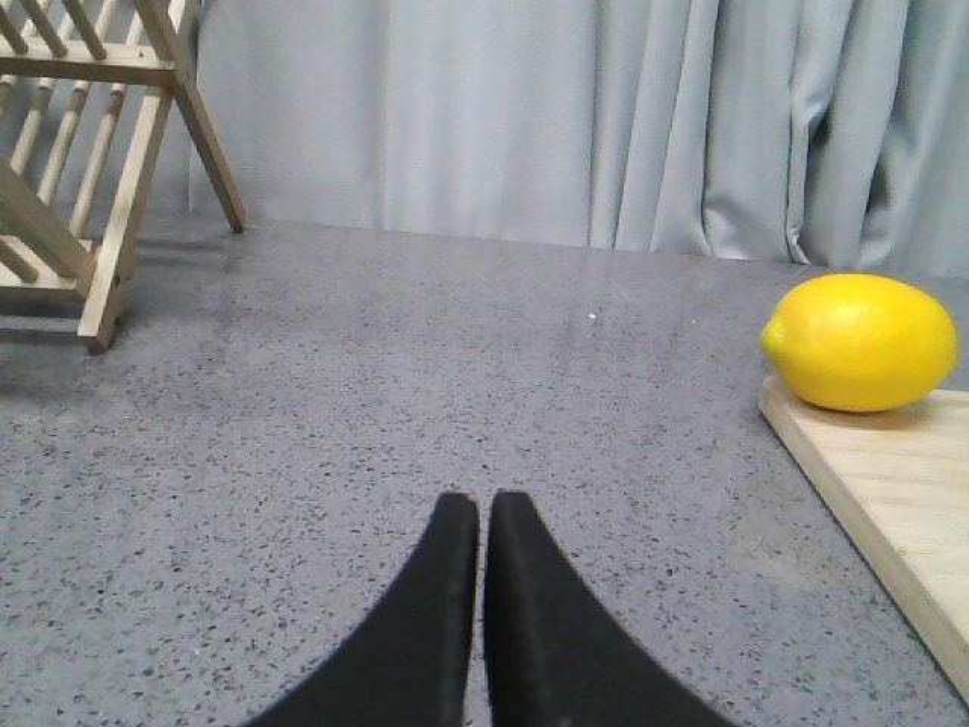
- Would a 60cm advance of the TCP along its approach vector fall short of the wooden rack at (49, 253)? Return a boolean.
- false
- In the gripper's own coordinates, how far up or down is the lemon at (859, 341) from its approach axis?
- 4.6cm down
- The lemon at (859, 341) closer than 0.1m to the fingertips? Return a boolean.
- false
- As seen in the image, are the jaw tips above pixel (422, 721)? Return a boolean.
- true
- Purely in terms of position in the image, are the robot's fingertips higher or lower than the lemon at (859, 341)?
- lower
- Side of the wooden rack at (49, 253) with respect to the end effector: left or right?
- left
